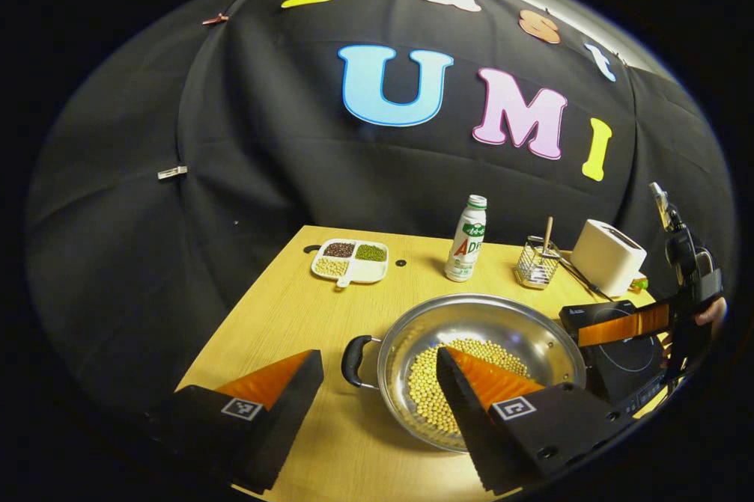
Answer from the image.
From the divided snack dish located at (335, 265), in which camera directions and by how much does the small bottle located at (471, 226) lie? Left/right, up/down, forward/back please. Use cm.
right 27.5, up 9.3, back 5.4

width of the divided snack dish located at (335, 265) more than 8.4 cm?
yes

